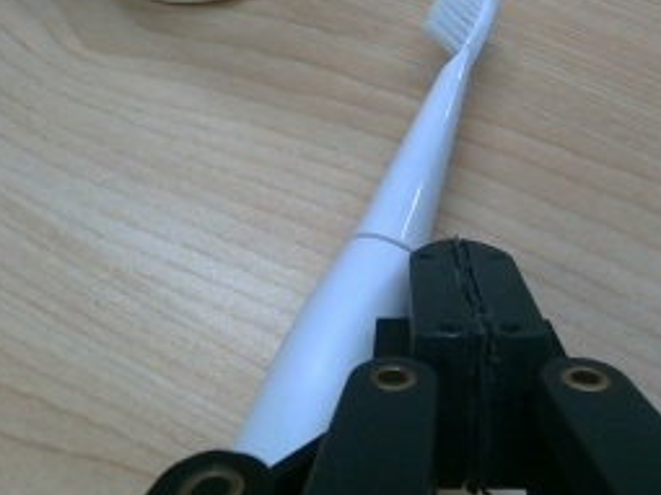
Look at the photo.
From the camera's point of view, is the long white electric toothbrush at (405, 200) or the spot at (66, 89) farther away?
spot at (66, 89)
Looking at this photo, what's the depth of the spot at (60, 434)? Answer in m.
0.119
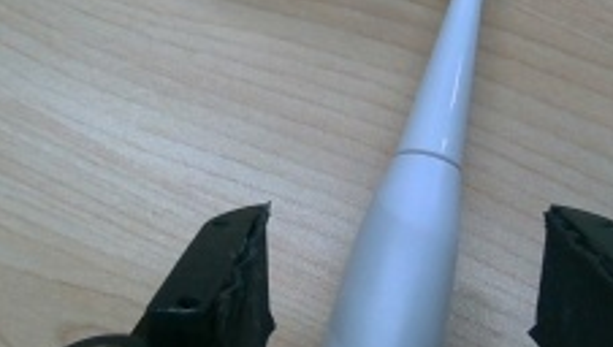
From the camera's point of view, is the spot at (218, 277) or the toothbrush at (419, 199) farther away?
toothbrush at (419, 199)
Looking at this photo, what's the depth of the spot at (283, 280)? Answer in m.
0.142
